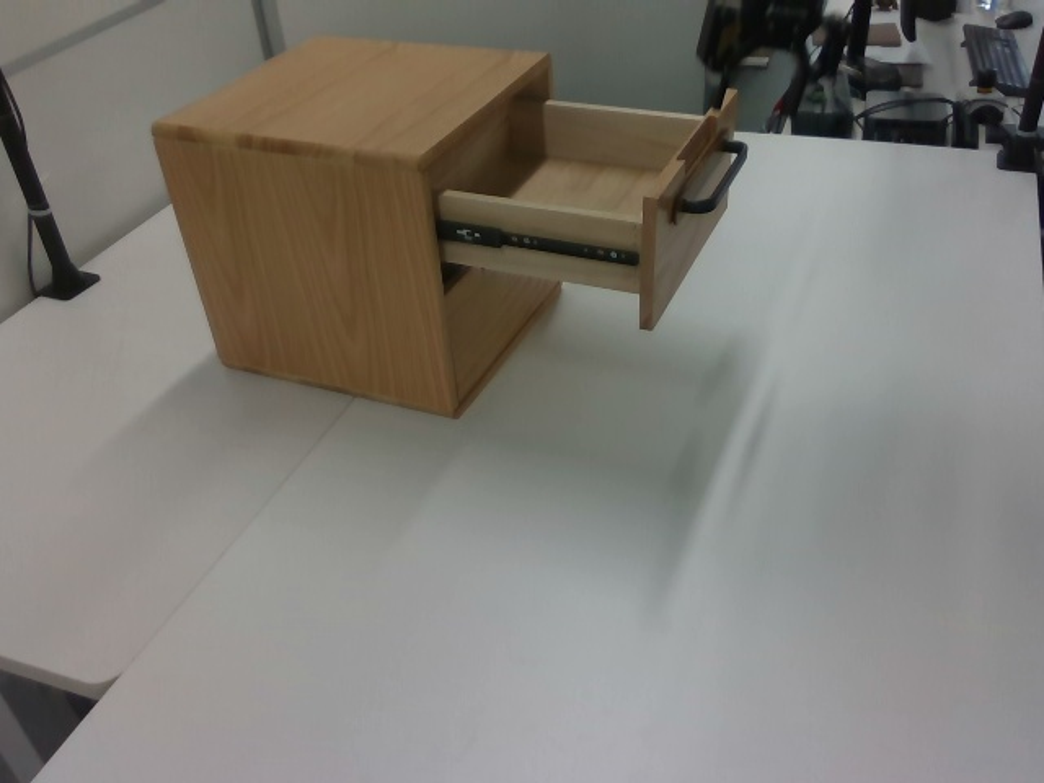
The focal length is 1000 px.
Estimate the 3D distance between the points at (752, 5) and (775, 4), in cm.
2.2
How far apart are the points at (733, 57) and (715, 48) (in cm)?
2.2
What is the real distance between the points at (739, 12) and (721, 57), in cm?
4.8
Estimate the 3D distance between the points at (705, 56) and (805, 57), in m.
0.099
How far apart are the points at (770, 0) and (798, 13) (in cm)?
3.3
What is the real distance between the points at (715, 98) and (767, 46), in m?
0.069
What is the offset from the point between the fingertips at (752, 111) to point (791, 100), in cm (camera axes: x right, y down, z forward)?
3.9, -1.0, -0.6
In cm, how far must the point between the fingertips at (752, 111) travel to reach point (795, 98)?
4.3
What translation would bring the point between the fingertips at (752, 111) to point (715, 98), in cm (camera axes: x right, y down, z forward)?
-4.2, -0.8, -2.0
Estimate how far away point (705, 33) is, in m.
0.974
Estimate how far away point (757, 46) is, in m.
0.966
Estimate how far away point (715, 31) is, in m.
0.958
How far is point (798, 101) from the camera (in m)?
1.012
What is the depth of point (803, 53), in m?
0.975
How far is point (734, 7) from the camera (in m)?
0.953
